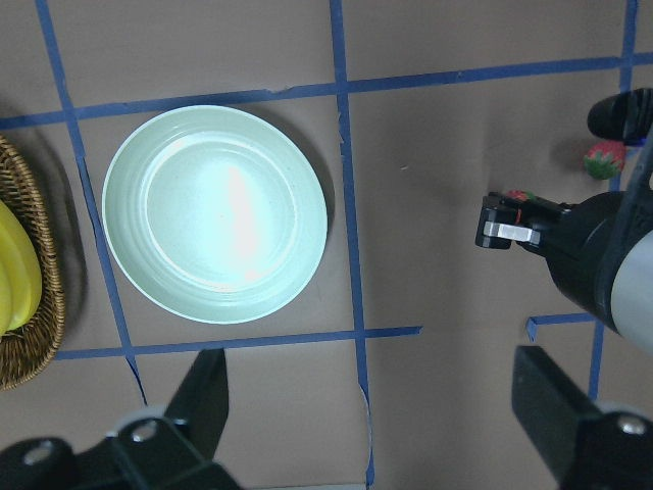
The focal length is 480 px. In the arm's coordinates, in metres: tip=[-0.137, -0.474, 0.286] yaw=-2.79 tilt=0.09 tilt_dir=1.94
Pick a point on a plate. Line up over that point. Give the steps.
Plate: pixel (214, 209)
Going straight down, the gripper lands at: (353, 193)
Error right in the picture ≈ -0.126 m
Error up in the picture ≈ -0.012 m
Picture right, in the arm's axes = (cos(yaw), sin(yaw)) = (cos(-2.79), sin(-2.79)) = (-0.939, -0.344)
Picture up, in the arm's axes = (-sin(yaw), cos(yaw)) = (0.344, -0.939)
Move = error right · picture right + error up · picture up = -0.126 · (-0.939, -0.344) + (-0.012) · (0.344, -0.939) = (0.114, 0.055) m
Target = tip + move = (-0.137, -0.474) + (0.114, 0.055) = (-0.023, -0.419) m
Length of the move = √(0.114² + 0.055²) = 0.127 m
Already lined up (within 0.02 m)? 0.127 ≥ 0.02, so no
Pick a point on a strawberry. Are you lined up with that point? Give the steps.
Strawberry: pixel (604, 160)
Going straight down, the gripper lands at: (353, 193)
Error right in the picture ≈ 0.209 m
Error up in the picture ≈ 0.030 m
Picture right, in the arm's axes = (cos(yaw), sin(yaw)) = (cos(-2.79), sin(-2.79)) = (-0.939, -0.344)
Picture up, in the arm's axes = (-sin(yaw), cos(yaw)) = (0.344, -0.939)
Move = error right · picture right + error up · picture up = 0.209 · (-0.939, -0.344) + 0.030 · (0.344, -0.939) = (-0.186, -0.100) m
Target = tip + move = (-0.137, -0.474) + (-0.186, -0.100) = (-0.323, -0.574) m
Length of the move = √((-0.186)² + (-0.100)²) = 0.211 m
Lined up (within 0.02 m)? 0.211 ≥ 0.02, so no
